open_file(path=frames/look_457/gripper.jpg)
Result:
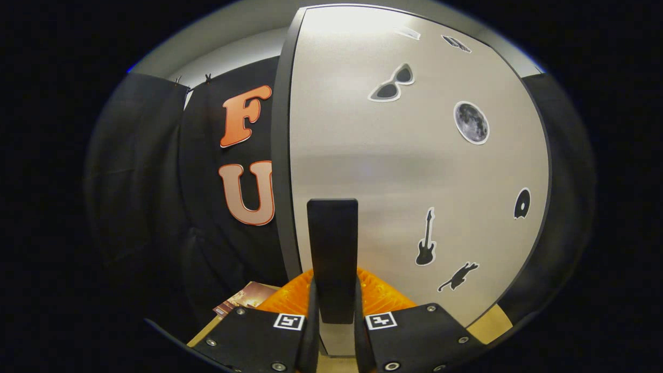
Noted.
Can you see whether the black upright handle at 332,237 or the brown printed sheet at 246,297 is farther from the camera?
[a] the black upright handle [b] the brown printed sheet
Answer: b
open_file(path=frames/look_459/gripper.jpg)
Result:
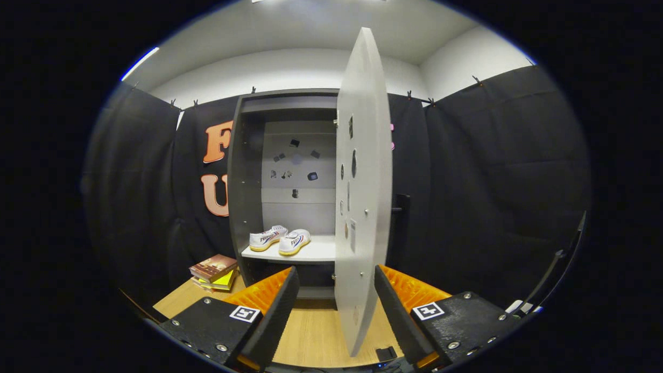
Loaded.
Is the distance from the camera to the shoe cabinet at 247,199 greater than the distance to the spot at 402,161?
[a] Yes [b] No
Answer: b
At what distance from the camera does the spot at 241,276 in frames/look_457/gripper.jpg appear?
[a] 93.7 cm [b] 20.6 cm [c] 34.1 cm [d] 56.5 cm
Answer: d
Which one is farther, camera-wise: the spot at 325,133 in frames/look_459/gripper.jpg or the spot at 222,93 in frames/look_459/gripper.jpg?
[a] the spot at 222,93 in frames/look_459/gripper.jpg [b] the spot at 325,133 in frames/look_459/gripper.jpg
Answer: a
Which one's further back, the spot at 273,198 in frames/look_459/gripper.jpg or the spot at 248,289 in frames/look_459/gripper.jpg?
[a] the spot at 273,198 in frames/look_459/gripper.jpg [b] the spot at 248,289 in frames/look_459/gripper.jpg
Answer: a
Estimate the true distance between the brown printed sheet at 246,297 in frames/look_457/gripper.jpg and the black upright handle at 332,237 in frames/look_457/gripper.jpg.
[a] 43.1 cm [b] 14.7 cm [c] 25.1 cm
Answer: a
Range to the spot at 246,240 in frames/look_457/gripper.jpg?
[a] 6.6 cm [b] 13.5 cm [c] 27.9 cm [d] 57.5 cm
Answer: d
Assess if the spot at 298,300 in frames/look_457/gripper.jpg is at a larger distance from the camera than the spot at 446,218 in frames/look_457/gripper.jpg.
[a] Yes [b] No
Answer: b
